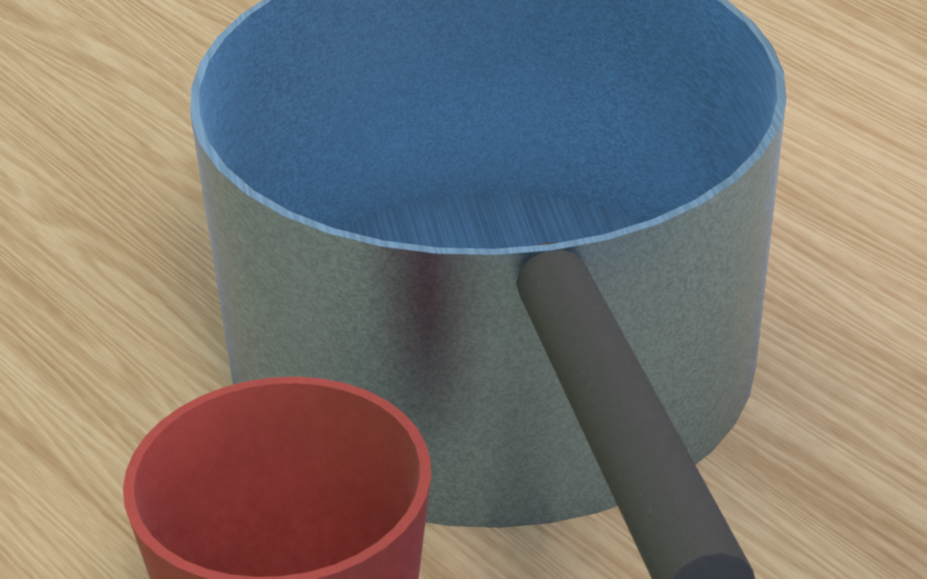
Input: which of the point at [382, 7] and the point at [412, 434] does the camera see from farther away
Options: the point at [412, 434] | the point at [382, 7]
Output: the point at [382, 7]
Input: Which one's nearer, the point at [296, 249] or the pot at [505, 172]?
Options: the point at [296, 249] | the pot at [505, 172]
Output: the point at [296, 249]
Input: How far is the point at [382, 7] from the pot at [505, 172]?
Options: 48.4 cm | 9.2 cm | 27.9 cm | 16.0 cm
Output: 9.2 cm
Input: Kindly provide the distance between the point at [770, 277] and the point at [412, 434].
Options: 12.1 cm | 26.1 cm
Output: 26.1 cm
Input: how far is it the point at [646, 552] to the point at [340, 87]
Options: 74.1 cm | 34.1 cm
Output: 34.1 cm
